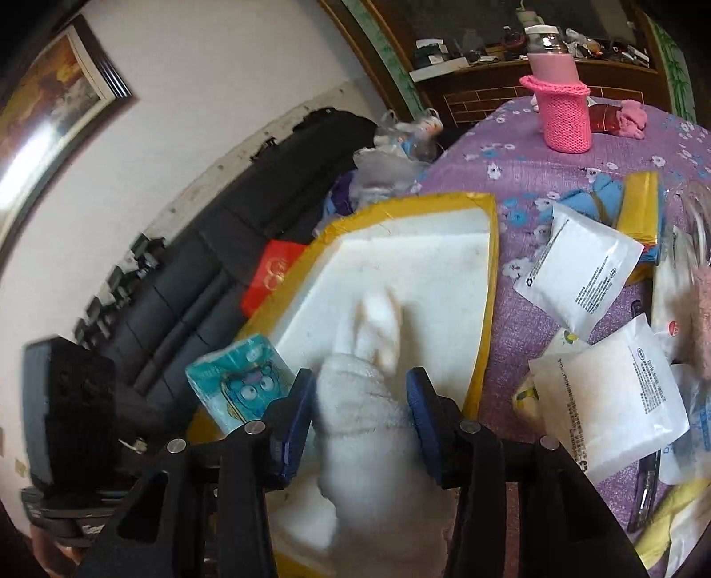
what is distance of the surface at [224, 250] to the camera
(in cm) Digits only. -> 100.8
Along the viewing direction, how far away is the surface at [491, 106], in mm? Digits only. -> 953
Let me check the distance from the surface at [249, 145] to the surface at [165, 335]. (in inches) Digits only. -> 39.4
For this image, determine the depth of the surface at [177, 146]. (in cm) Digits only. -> 94.2
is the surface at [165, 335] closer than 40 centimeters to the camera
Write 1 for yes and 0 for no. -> 0
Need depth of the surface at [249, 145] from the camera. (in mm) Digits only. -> 1164
